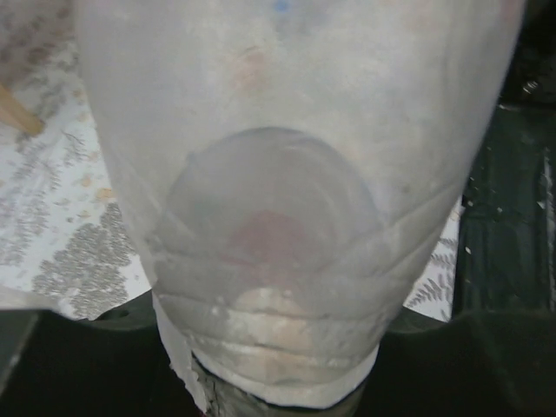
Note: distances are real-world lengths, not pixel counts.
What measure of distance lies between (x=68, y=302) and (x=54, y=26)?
393 millimetres

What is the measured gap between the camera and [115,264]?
296 millimetres

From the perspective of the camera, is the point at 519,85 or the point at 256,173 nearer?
the point at 256,173

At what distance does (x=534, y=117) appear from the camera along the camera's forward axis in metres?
0.335

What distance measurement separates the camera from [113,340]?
4.7cm

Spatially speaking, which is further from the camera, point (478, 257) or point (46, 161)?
point (46, 161)

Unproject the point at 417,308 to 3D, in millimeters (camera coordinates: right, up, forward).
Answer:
(113, -75, 262)

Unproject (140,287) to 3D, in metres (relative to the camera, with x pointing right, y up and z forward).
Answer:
(-0.110, -0.064, 0.284)

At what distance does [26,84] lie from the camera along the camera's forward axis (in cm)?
41.0

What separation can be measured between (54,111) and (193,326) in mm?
422

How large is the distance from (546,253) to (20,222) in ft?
1.536

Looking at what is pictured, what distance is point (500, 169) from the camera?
0.313 meters

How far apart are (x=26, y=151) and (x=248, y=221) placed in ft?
1.339

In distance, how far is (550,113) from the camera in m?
0.335

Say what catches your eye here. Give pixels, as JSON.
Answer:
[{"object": "red cap", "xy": [268, 238]}]

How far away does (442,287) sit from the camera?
0.267 meters

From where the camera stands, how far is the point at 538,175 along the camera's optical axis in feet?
1.003

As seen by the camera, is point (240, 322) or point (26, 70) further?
point (26, 70)
